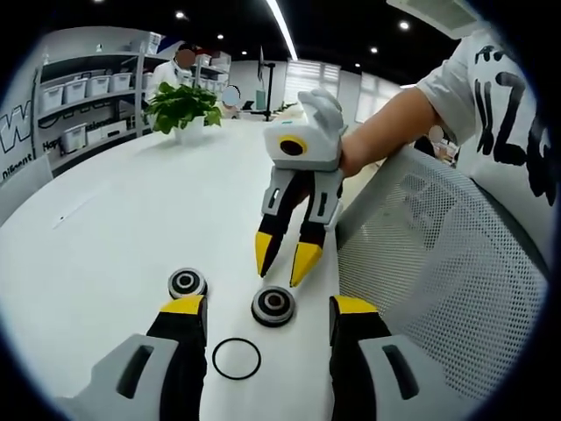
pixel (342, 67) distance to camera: 395.5cm.
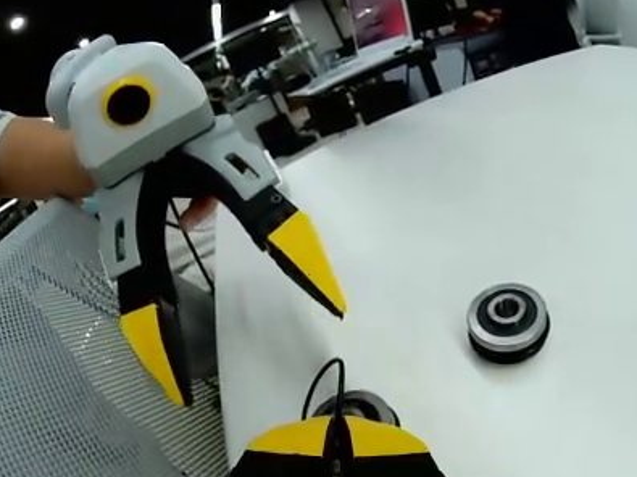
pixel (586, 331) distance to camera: 13.1cm.
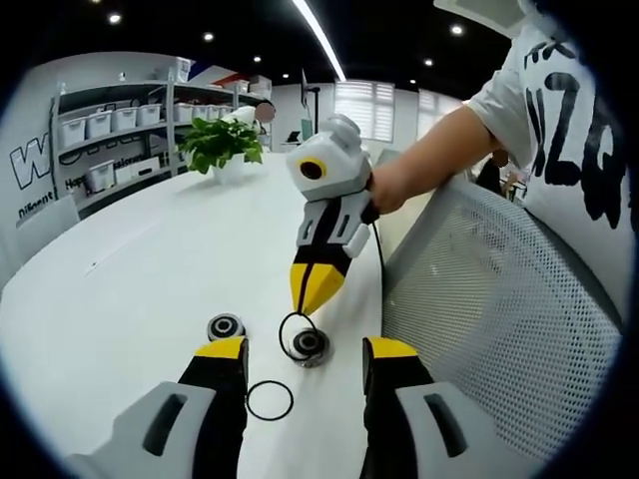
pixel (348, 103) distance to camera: 460.6cm.
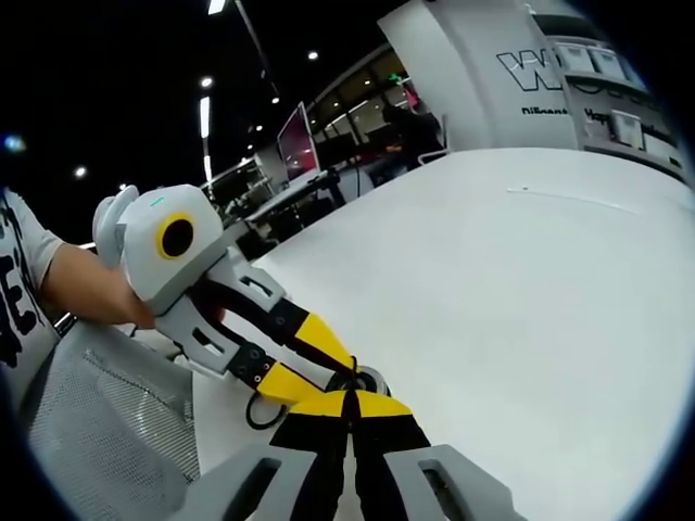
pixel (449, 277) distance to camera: 21.3cm.
